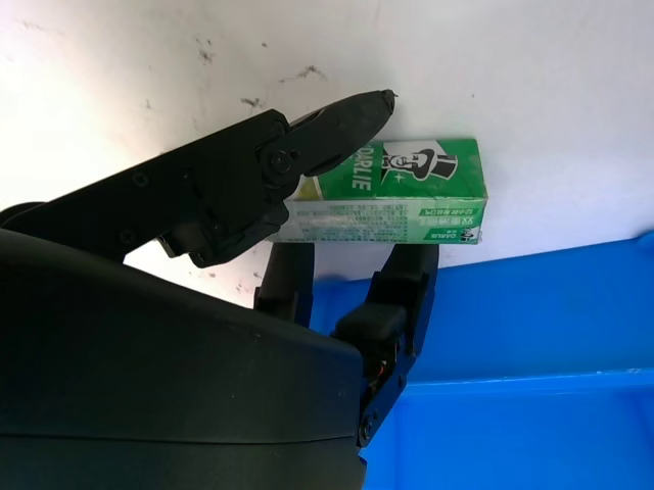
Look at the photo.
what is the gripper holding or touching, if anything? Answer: a green darlie box
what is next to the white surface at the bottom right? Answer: a blue plastic bin
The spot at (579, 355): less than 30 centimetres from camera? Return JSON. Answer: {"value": true}
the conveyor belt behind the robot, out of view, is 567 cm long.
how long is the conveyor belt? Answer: 567 cm
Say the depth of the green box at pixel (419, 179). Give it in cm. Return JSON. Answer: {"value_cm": 13.6}
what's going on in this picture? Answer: a black robotic gripper has its fingers around a small green and white darlie box, over a scuffed white surface with a blue bin at the edge.
